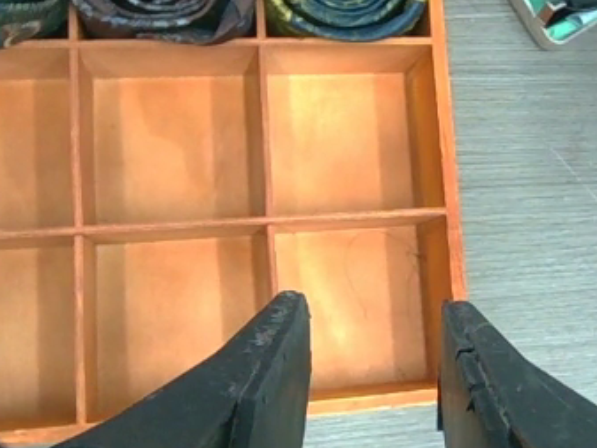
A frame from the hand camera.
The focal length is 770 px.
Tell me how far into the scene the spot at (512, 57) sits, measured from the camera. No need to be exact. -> 42 centimetres
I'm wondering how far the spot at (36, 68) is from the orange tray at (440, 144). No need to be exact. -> 19 centimetres
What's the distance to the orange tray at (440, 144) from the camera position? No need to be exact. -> 36 centimetres
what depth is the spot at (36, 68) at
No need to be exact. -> 38 centimetres
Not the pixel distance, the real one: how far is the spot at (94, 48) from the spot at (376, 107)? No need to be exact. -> 14 centimetres
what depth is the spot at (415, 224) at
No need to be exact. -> 40 centimetres
